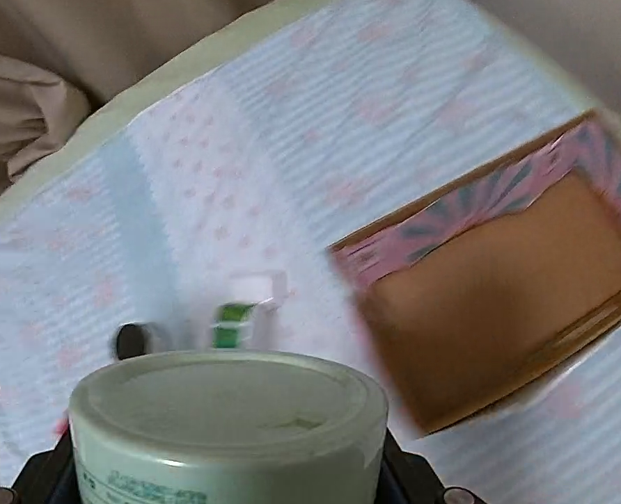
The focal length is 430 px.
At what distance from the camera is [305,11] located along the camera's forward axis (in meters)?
0.617

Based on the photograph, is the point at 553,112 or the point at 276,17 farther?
the point at 276,17

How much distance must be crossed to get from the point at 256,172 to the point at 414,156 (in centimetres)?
19.3

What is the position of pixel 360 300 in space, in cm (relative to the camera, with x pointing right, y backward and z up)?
(4.0, -33.8, -3.8)

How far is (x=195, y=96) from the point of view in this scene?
60.4 centimetres

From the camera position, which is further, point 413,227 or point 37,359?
point 37,359

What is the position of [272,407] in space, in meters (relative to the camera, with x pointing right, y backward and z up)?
(-0.007, -0.084, -0.032)

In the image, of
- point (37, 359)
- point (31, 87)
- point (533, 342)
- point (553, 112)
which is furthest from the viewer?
point (31, 87)

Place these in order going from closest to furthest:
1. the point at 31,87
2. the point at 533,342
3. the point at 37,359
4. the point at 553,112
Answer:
the point at 533,342 < the point at 553,112 < the point at 37,359 < the point at 31,87

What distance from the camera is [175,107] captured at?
608 mm

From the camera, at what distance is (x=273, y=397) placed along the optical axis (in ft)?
0.295

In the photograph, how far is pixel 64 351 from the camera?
1.652 feet

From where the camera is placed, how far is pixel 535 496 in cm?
30.1

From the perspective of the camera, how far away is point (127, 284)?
0.516 m

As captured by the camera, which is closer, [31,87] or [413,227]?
[413,227]

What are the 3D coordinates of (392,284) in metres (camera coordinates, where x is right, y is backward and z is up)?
(0.083, -0.420, -0.031)

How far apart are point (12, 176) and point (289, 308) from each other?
726 mm

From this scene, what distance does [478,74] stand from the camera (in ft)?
1.591

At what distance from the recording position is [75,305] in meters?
0.528

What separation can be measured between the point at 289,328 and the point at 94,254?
31.7cm

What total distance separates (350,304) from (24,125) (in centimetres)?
68.7

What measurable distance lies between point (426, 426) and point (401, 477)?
0.237 metres

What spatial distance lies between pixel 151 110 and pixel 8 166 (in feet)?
1.342
